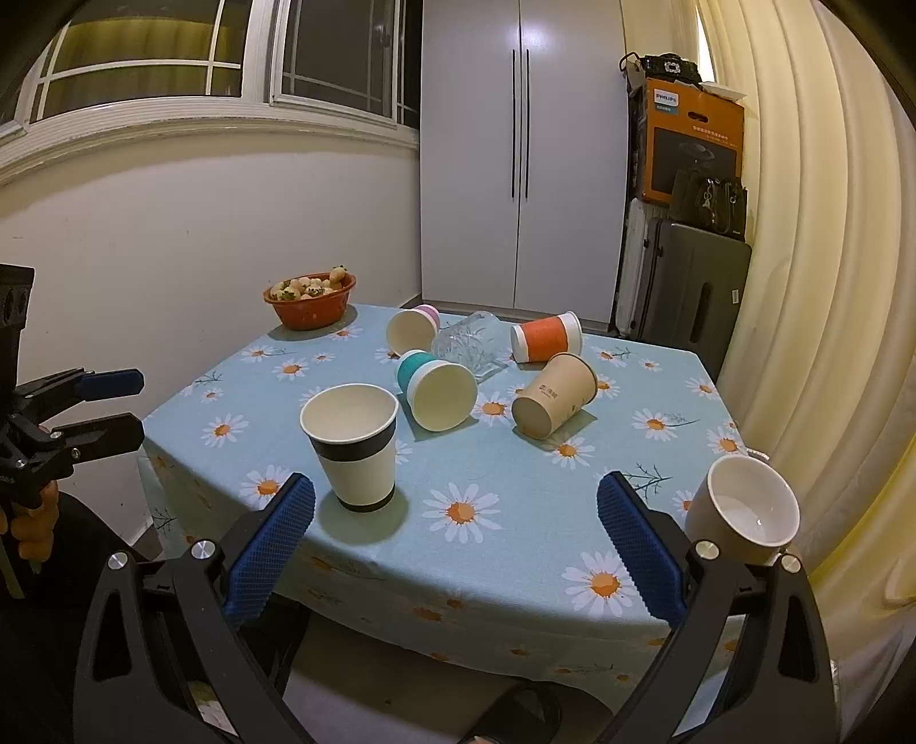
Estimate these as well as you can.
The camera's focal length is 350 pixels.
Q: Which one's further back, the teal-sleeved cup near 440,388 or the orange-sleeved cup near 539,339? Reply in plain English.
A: Out of the teal-sleeved cup near 440,388 and the orange-sleeved cup near 539,339, the one further from the camera is the orange-sleeved cup.
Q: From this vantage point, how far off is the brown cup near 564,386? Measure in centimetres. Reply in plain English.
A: Along the camera's viewing axis, the brown cup near 564,386 is 35.4 centimetres out.
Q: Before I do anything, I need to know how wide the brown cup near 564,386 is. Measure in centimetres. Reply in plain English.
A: The estimated width of the brown cup near 564,386 is 5.6 centimetres.
